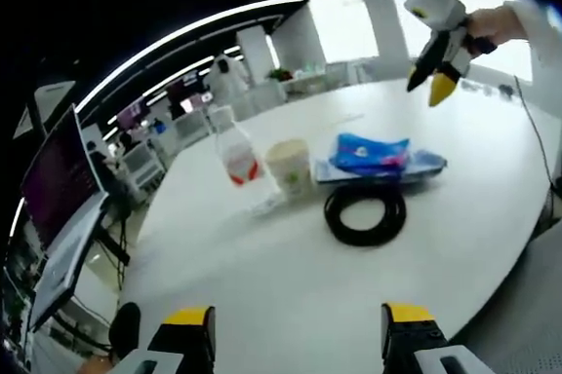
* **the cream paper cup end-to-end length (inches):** 3.8
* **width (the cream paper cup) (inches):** 2.3
